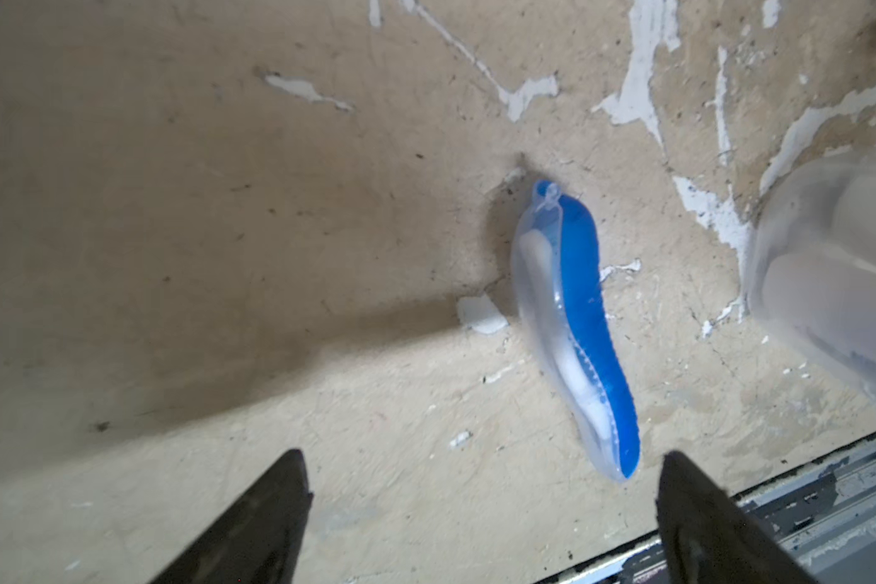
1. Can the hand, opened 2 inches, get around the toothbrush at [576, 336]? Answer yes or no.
yes
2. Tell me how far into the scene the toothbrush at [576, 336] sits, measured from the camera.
4.7 inches
